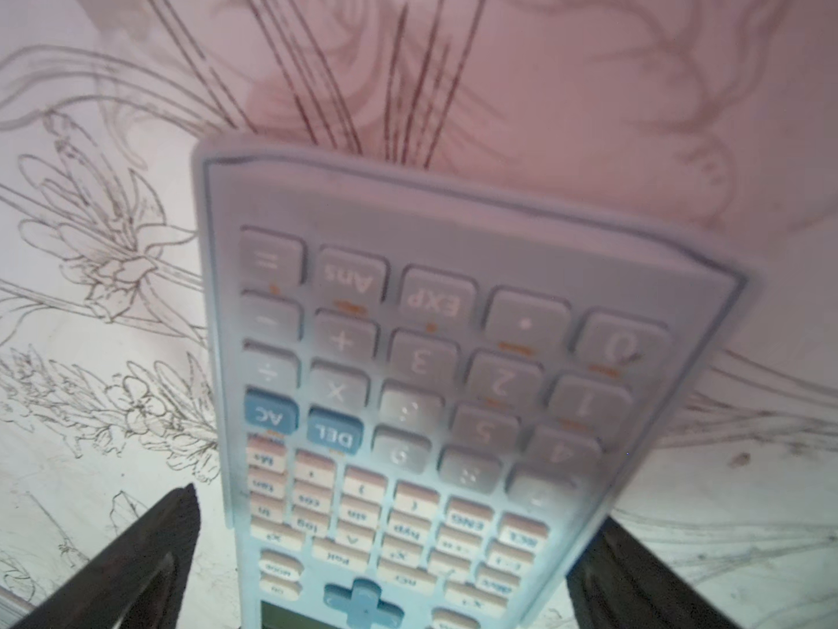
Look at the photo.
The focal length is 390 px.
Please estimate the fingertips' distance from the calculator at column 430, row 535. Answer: 0.018 m
